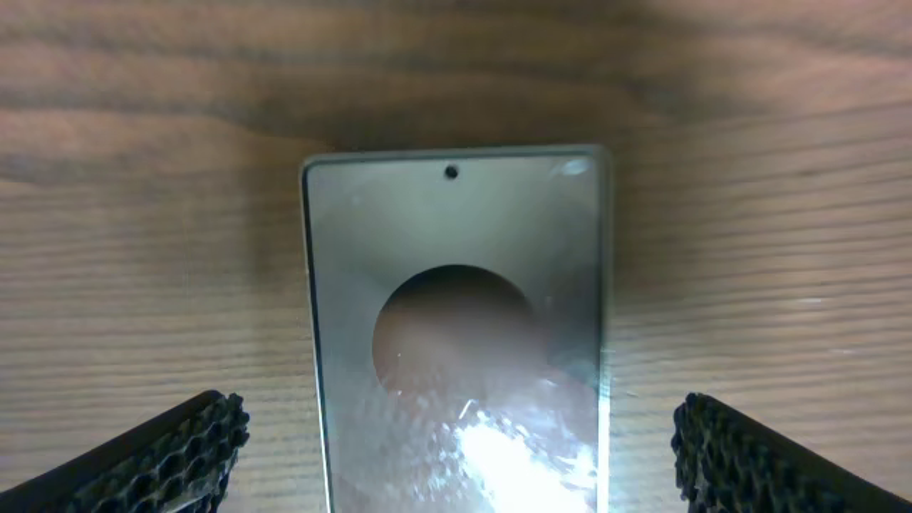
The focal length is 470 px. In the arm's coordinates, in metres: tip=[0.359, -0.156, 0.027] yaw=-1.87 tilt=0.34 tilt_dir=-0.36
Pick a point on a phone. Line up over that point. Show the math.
Phone: pixel (456, 314)
Going straight down, the gripper lands at: (453, 378)
Error right in the picture ~ 0.001 m
Error up in the picture ~ 0.017 m
Picture right, in the arm's axes = (cos(yaw), sin(yaw)) = (cos(-1.87), sin(-1.87)) = (-0.295, -0.956)
Picture up, in the arm's axes = (-sin(yaw), cos(yaw)) = (0.956, -0.295)
Move = error right * picture right + error up * picture up = 0.001 * (-0.295, -0.956) + 0.017 * (0.956, -0.295) = (0.016, -0.006) m
Target = tip + move = (0.359, -0.156) + (0.016, -0.006) = (0.375, -0.162) m
Length of the move = sqrt(0.016**2 + (-0.006)**2) = 0.017 m
Already lined up (within 0.02 m)? 0.017 < 0.02, so yes
